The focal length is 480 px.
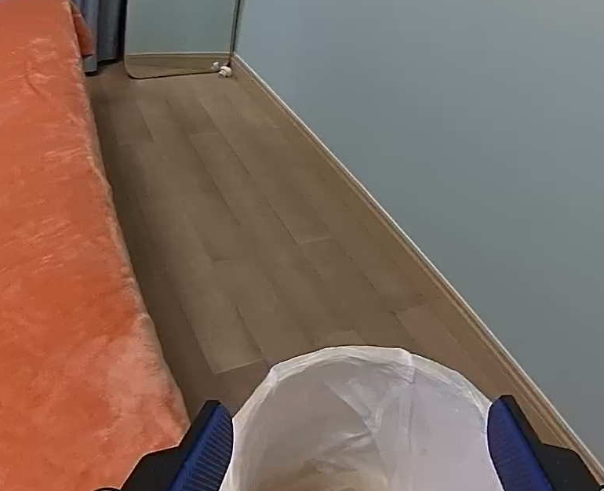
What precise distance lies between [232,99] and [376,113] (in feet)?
2.468

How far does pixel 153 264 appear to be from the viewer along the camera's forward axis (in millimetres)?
1133

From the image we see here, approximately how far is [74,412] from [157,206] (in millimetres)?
1003

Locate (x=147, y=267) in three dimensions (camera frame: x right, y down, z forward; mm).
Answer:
(-372, 48, 1124)

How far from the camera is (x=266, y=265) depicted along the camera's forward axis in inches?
47.65

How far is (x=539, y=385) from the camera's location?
98.7 centimetres

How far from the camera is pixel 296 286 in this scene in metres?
1.179

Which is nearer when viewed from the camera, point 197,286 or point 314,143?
point 197,286

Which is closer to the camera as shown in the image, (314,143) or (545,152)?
(545,152)

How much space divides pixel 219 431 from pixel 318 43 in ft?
5.103

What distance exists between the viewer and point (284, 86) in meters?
1.727

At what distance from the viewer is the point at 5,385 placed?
13.46 inches

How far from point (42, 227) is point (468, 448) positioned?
19.60 inches

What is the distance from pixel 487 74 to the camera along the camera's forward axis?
3.157 ft

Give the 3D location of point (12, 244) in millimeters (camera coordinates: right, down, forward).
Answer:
(-315, -6, 457)

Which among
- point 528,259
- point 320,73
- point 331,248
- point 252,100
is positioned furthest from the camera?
point 252,100

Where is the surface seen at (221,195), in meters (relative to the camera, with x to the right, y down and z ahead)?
(-0.234, -0.145, 1.387)

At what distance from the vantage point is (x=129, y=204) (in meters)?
1.274

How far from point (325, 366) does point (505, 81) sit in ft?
2.648

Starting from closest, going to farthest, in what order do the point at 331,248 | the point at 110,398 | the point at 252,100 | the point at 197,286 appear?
the point at 110,398, the point at 197,286, the point at 331,248, the point at 252,100

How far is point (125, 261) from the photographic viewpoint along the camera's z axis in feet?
1.673

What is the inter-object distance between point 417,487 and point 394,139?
38.68 inches

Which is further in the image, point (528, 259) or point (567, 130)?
point (528, 259)
